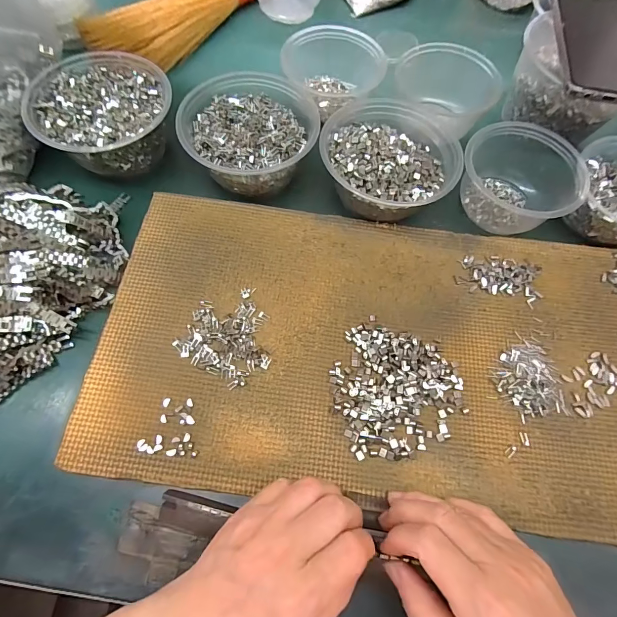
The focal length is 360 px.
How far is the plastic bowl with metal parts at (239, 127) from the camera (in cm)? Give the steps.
Edges: (175, 130), (320, 130)
Actual size ~ 15.3 cm
Size in the image = 320 - 175 = 145 px
Depth = focal length * actual size / size in the image = 360 * 15.3 / 145 = 38.0 cm
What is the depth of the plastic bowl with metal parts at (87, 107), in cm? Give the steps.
Edges: (20, 109), (170, 109)
Actual size ~ 15.8 cm
Size in the image = 170 - 20 = 150 px
Depth = focal length * actual size / size in the image = 360 * 15.8 / 150 = 37.9 cm
